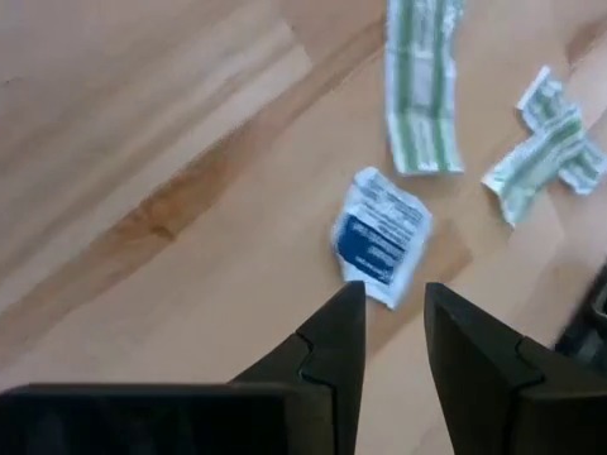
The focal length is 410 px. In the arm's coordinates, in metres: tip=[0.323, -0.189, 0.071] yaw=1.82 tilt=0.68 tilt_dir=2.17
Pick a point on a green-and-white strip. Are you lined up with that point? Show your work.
Green-and-white strip: at (423, 94)
Where the gripper would land, going straight down: (281, 263)
Offset right in the picture ≈ 0.069 m
Offset up in the picture ≈ 0.071 m
Picture right, in the arm's axes = (cos(yaw), sin(yaw)) = (cos(1.82), sin(1.82)) = (-0.247, 0.969)
Picture up, in the arm's axes = (-sin(yaw), cos(yaw)) = (-0.969, -0.247)
Move = offset right · picture right + offset up · picture up = 0.069 · (-0.247, 0.969) + 0.071 · (-0.969, -0.247) = (-0.086, 0.049) m
Goal = tip + move = (0.323, -0.189) + (-0.086, 0.049) = (0.237, -0.140) m
Length of the move = √((-0.086)² + 0.049²) = 0.099 m
Lined up (within 0.02 m)? 0.099 ≥ 0.02, so no
